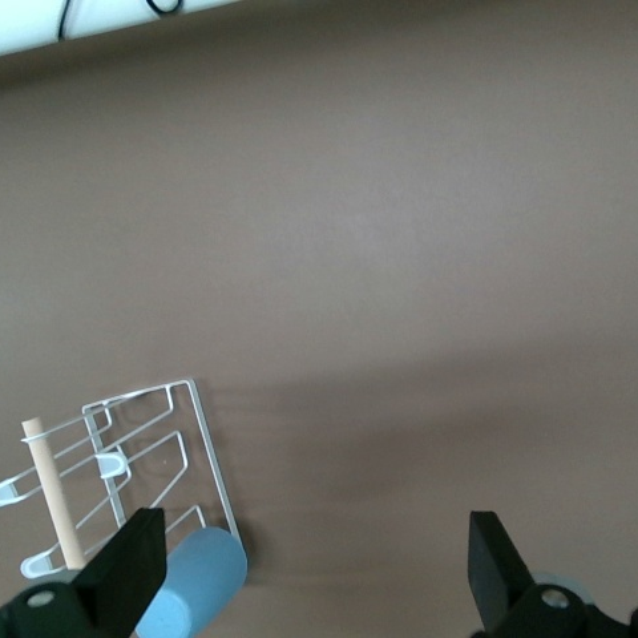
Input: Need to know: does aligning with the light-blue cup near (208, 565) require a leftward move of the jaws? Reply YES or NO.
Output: YES.
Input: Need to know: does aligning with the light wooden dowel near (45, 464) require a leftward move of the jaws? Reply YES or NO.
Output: YES.
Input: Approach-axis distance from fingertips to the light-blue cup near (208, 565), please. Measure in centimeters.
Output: 30.7 cm.
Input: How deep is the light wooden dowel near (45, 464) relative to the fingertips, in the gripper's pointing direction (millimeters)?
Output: 242 mm.
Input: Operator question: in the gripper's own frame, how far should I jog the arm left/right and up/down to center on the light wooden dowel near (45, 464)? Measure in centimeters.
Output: Left 23.8 cm; down 7.2 cm.
